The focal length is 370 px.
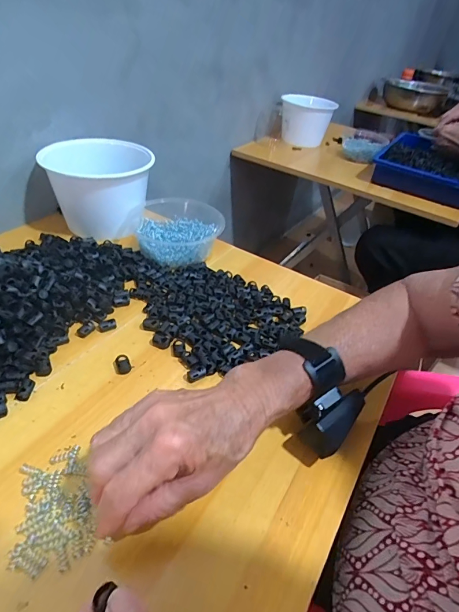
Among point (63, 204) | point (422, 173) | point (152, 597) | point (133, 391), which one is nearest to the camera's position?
point (152, 597)

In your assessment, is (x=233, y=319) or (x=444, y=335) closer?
(x=444, y=335)

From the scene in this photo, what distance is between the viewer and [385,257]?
925mm

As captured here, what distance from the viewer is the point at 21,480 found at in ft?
0.969

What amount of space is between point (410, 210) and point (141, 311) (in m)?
0.692

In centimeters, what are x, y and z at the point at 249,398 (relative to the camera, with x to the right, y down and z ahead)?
(1.5, 7.1, 28.2)

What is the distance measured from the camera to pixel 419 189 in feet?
2.917

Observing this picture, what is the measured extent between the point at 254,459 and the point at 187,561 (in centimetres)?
9.5

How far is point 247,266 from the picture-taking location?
1.864ft

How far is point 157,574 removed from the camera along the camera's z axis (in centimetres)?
26.0

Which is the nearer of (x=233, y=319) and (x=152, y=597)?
(x=152, y=597)

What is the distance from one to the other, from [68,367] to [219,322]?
17.6 cm

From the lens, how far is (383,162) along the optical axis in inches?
34.61

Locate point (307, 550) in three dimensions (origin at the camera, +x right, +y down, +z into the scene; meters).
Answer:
(0.059, 0.185, 0.278)

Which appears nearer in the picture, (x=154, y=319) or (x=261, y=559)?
(x=261, y=559)

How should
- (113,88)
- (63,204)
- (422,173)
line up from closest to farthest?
1. (63,204)
2. (113,88)
3. (422,173)

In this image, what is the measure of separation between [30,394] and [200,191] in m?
0.836

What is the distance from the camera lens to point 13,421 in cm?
33.6

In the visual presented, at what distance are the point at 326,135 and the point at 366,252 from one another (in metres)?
0.442

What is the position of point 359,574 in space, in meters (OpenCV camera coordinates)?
(0.107, 0.220, 0.301)

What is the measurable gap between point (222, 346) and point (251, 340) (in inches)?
1.42

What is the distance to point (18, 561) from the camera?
0.252 metres

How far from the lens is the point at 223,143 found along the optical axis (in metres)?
0.998
